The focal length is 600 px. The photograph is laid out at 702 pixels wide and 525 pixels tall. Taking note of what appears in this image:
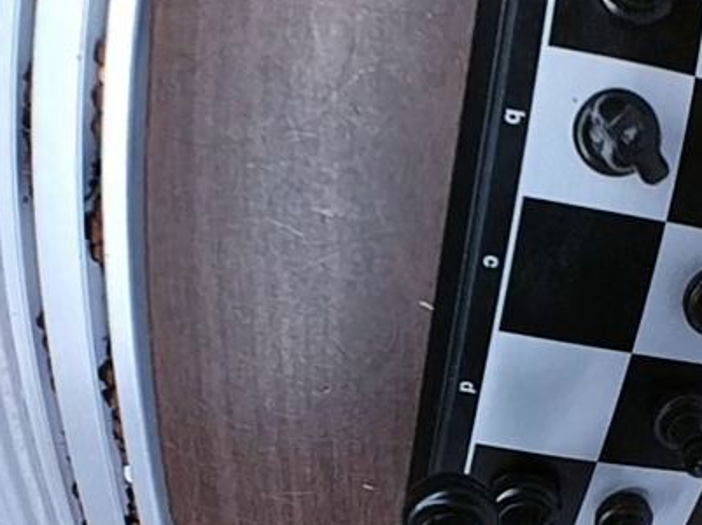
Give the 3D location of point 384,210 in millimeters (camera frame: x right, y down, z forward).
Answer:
(8, -13, 146)

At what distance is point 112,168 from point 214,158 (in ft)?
0.113

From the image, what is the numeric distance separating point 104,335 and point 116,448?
4.8 centimetres

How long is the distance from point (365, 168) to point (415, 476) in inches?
3.16

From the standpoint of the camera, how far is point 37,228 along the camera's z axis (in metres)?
0.177

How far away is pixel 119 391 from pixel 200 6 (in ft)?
0.405

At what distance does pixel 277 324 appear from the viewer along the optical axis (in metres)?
0.164

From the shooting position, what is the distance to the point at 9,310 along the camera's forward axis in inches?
7.56

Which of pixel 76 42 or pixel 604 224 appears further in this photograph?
pixel 76 42

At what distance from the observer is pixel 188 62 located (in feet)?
0.483

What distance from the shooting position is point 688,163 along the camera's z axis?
107 millimetres

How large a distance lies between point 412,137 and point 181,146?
63mm

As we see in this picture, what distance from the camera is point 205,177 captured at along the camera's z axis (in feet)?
0.512

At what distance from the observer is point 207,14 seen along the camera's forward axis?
142 mm

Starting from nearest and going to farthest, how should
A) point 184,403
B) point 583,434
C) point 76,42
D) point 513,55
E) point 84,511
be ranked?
1. point 513,55
2. point 583,434
3. point 76,42
4. point 184,403
5. point 84,511

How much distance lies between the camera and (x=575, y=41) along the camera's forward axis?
0.107 metres

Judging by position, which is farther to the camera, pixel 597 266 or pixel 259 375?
pixel 259 375

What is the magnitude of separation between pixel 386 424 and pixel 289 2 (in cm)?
11.6

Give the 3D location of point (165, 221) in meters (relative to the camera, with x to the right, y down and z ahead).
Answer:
(-0.053, -0.011, 0.164)

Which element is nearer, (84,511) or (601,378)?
(601,378)

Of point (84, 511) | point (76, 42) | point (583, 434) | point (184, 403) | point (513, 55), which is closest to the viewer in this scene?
point (513, 55)

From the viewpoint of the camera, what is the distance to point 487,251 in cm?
12.5

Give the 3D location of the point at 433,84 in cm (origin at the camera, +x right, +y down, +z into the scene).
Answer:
(1.8, -4.1, 13.3)
